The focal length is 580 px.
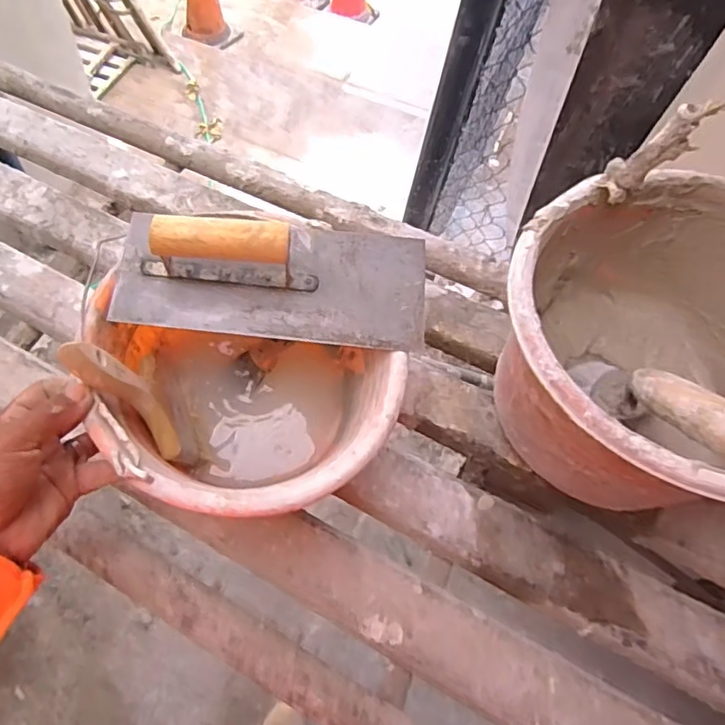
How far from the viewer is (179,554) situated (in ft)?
4.49

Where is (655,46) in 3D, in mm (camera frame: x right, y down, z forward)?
(564, -624, 1162)

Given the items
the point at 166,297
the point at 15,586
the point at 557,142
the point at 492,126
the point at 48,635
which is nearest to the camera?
the point at 15,586

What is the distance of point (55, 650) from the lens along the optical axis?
124.9cm

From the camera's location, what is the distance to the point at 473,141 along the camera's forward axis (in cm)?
160.3

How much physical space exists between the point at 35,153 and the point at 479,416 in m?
0.63

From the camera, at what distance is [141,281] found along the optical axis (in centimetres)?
44.4

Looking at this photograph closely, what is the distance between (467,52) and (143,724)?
1591 millimetres

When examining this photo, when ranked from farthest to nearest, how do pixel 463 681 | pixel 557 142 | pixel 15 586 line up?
1. pixel 557 142
2. pixel 463 681
3. pixel 15 586

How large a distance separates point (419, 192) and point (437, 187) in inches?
2.33

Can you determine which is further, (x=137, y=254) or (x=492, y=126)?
(x=492, y=126)

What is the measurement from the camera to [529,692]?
20.61 inches

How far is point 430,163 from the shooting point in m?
1.61

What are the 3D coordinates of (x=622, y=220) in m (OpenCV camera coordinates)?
(0.221, -0.129, 0.535)

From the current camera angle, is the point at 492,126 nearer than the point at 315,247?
No

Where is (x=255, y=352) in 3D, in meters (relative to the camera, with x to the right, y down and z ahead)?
(-0.102, -0.012, 0.533)

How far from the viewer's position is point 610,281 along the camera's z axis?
23.80 inches

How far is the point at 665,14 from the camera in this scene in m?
1.11

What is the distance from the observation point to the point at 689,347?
618 millimetres

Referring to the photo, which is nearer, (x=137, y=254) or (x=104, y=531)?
(x=137, y=254)

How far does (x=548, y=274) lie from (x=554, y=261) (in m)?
0.01

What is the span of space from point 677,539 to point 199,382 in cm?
44.7

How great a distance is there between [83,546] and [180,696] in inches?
35.41
